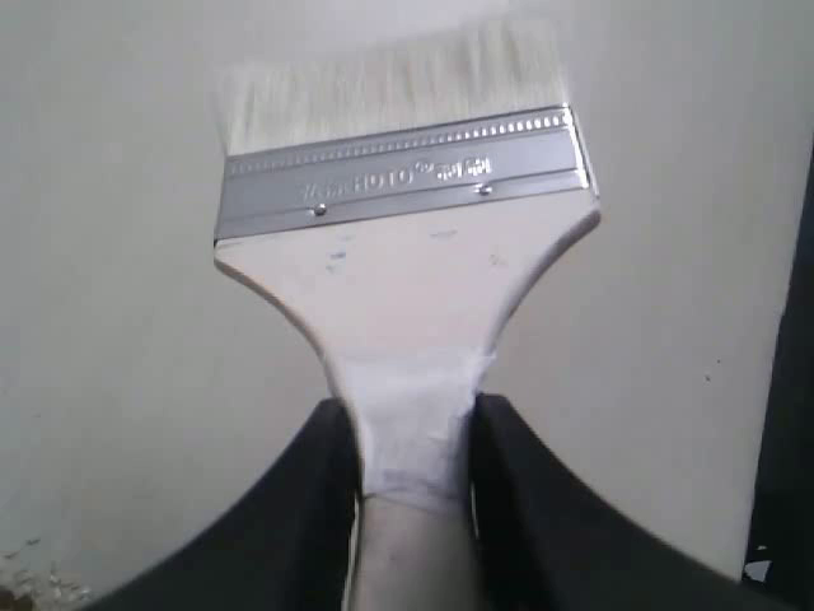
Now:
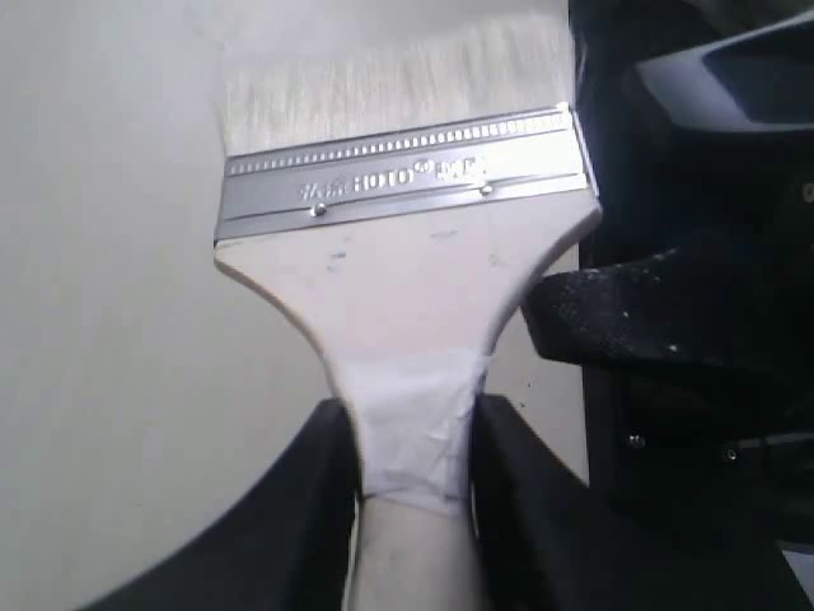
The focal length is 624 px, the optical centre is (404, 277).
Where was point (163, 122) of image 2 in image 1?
[427, 22]
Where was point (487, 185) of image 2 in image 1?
moved
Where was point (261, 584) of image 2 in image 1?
on the gripper
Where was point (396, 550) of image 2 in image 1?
moved
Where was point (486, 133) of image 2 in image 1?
moved
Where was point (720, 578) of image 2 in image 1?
on the gripper
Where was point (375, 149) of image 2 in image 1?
moved
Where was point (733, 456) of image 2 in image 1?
out of view
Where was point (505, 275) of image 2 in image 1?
moved
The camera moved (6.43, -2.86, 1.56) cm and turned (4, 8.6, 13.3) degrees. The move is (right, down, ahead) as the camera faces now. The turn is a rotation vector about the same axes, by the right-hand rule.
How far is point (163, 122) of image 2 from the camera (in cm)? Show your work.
Match in image 1: (427, 22)
Lens distortion: small
Corrected for the turn = (427, 22) rotated by (-4, -8.6, -13.3) degrees = (281, 81)
Parallax in x = 281 - 163 = 118 px
Pixels from centre = 281 - 404 = -123 px
Depth = (focal length * move right - pixels from centre * move ahead) / parallax = (624 * 6.43 - (-123) * 1.56) / 118 = (4012.32 - (-191.88)) / 118 = 4204.2 / 118 = 35.6 cm
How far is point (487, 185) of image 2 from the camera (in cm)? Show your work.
Match in image 1: it moved, so can't triangulate
Estimated depth ≈ 13.4 cm
